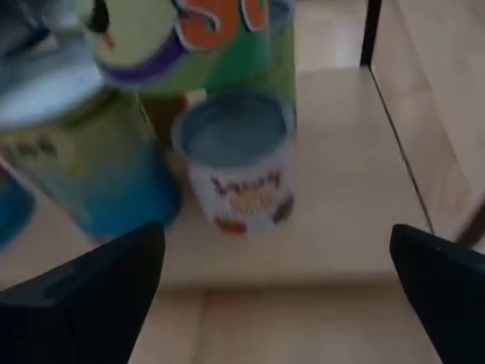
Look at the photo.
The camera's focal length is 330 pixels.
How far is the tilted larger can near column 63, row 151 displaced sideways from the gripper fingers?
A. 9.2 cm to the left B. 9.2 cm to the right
A
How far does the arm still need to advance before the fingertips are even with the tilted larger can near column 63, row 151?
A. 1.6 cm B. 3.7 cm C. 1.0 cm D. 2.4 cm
B
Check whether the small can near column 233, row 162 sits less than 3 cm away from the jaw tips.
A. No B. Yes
A
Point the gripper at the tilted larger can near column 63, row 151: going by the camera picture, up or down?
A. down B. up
B
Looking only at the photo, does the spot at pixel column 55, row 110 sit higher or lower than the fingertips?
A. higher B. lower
A
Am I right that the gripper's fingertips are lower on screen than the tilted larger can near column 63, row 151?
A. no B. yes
B
